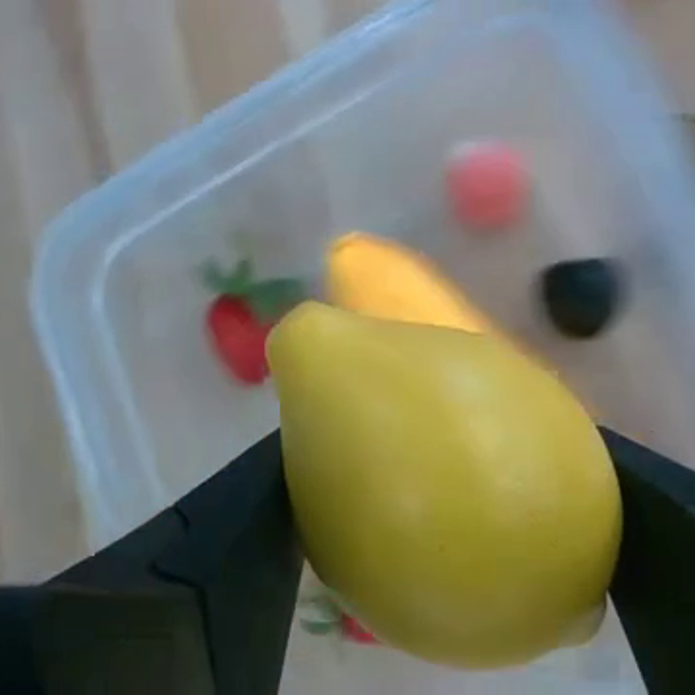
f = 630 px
how wide the yellow fruit @ (452, 483) is (centimeters)? Just the number.
4.5
Distance of the yellow fruit @ (452, 483) from the lens (centimeters)? Just the number.
7.4
